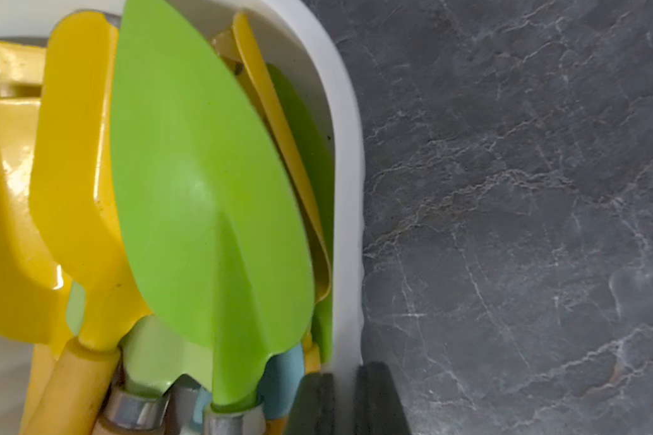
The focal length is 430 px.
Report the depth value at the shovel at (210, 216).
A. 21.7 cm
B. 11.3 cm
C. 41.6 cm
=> B.
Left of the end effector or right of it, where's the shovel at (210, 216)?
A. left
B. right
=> A.
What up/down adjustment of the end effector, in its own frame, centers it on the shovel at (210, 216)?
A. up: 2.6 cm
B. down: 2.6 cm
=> A.
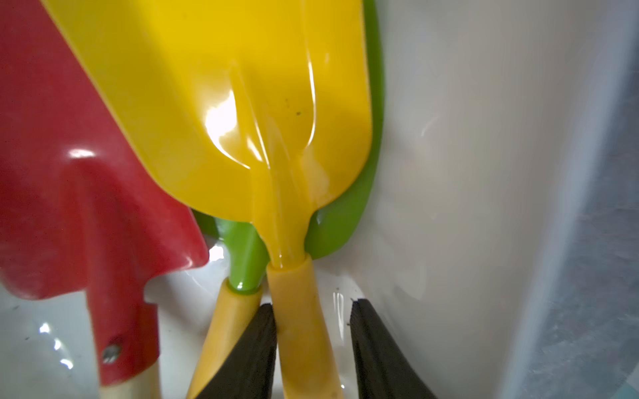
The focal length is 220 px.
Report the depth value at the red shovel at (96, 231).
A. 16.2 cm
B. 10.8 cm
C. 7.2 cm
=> C.
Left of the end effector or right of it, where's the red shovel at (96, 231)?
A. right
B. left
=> B.
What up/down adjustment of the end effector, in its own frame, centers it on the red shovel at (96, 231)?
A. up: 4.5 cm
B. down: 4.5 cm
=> A.
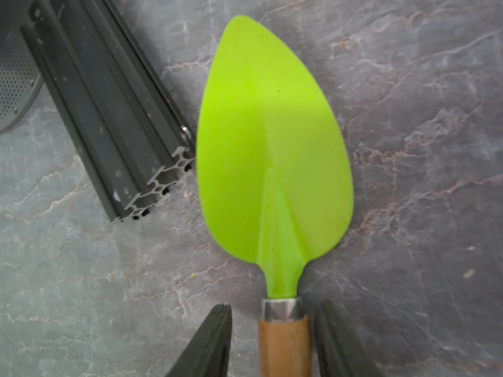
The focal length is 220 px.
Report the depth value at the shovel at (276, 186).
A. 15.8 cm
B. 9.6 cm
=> B.
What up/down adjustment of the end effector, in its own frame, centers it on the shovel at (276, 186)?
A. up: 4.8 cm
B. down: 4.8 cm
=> A.
